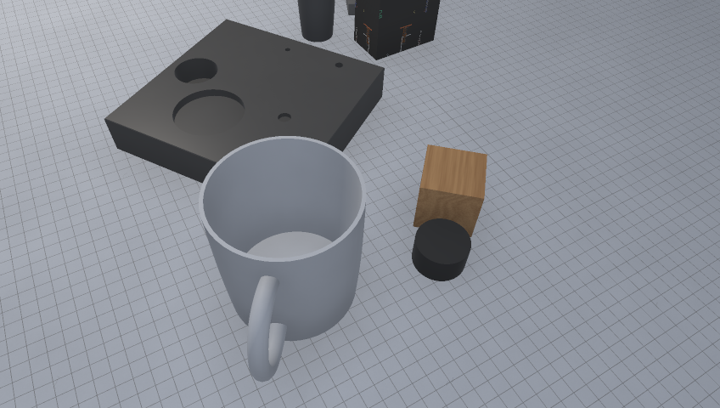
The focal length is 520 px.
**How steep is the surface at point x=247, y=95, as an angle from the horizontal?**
0 deg

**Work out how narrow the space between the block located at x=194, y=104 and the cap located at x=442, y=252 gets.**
8.6 centimeters

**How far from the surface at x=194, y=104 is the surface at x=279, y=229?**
13.5 centimeters

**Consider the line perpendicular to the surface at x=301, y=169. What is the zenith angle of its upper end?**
89 deg

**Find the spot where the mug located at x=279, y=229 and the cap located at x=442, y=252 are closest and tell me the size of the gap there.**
3.9 centimeters

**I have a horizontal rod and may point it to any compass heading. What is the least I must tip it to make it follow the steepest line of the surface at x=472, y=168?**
0 deg

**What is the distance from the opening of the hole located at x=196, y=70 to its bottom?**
2.1 centimeters

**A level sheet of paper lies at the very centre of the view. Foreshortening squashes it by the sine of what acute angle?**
50 deg

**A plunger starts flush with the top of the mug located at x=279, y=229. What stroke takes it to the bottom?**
8.5 centimeters

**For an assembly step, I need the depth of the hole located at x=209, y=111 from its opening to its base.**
0.6 centimeters

